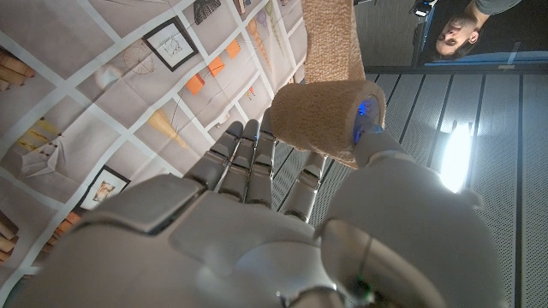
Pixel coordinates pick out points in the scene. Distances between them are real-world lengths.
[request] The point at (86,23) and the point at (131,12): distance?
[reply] about 9.7 centimeters
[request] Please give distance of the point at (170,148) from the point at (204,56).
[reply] about 29.1 centimeters
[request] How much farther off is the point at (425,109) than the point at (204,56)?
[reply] about 91.8 centimeters
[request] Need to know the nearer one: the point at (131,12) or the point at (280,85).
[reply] the point at (131,12)
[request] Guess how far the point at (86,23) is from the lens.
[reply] about 40.4 centimeters
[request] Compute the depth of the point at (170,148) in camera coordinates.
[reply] about 60.2 centimeters
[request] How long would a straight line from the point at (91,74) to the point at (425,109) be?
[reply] about 194.6 centimeters
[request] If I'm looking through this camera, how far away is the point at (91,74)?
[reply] about 41.5 centimeters
